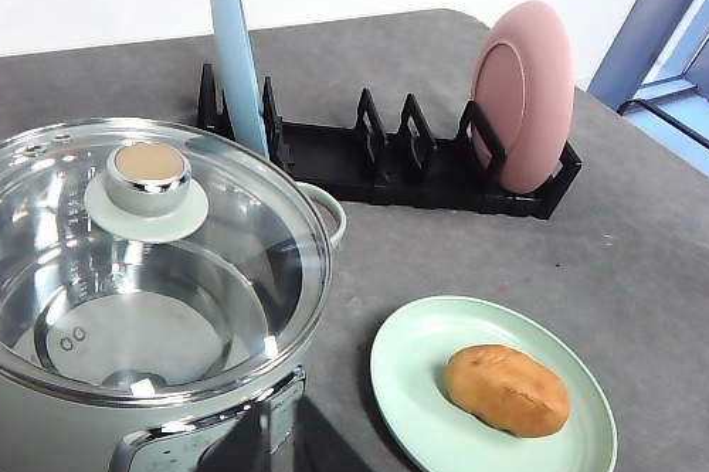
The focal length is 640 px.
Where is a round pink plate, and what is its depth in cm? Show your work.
Pixel: (523, 92)
Edges: (522, 3), (522, 193)
Size in pixels = 193 − 3 = 190 px
Actual size ≈ 19.7 cm
Depth = focal length × actual size / size in pixels = 640 × 19.7 / 190 = 66.4 cm
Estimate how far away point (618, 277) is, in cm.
70.8
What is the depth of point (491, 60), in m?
0.719
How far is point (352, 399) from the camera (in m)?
0.523
